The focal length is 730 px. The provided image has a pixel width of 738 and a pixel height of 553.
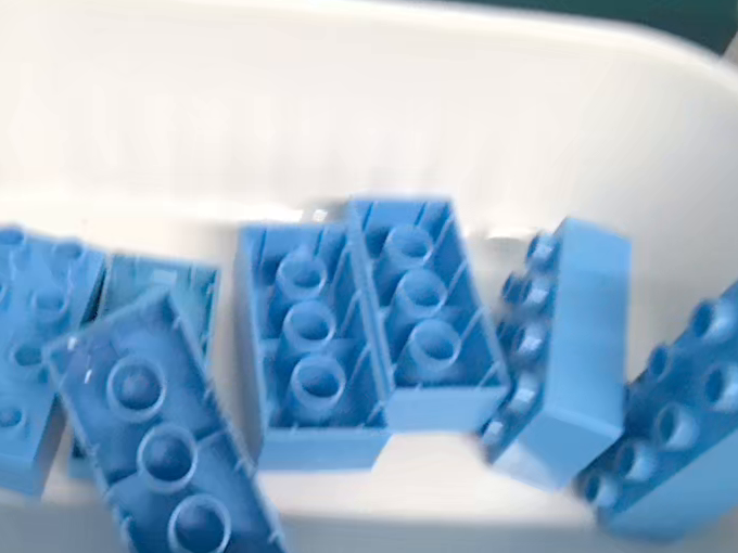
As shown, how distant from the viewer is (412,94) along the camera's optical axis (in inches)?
8.59

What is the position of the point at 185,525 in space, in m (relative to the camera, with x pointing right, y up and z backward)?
(-0.039, -0.050, -0.146)

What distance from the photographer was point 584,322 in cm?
19.0

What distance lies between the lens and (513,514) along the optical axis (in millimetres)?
192

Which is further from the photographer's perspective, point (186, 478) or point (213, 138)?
point (213, 138)

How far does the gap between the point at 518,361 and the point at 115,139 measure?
0.406ft

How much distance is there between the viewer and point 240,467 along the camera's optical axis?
153 mm

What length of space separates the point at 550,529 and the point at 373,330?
0.221 ft

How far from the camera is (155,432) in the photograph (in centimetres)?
15.1

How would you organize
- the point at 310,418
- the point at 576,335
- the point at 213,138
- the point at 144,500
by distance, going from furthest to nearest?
the point at 213,138
the point at 576,335
the point at 310,418
the point at 144,500

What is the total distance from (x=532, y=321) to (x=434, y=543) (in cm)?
5.7

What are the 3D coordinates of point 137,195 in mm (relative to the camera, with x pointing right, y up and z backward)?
(-70, 22, -214)

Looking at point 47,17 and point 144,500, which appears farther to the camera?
point 47,17

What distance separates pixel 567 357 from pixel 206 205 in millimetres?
110

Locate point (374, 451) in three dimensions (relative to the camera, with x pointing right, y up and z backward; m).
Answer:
(0.000, -0.039, -0.172)

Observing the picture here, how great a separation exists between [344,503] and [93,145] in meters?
0.116

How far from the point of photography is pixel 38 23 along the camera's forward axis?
17.7 centimetres

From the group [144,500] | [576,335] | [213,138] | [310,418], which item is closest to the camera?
[144,500]

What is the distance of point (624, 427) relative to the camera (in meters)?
0.185

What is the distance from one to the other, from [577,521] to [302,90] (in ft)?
0.426

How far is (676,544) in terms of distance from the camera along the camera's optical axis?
194 mm

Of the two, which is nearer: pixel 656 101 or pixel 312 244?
pixel 312 244

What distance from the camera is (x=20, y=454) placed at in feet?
0.461
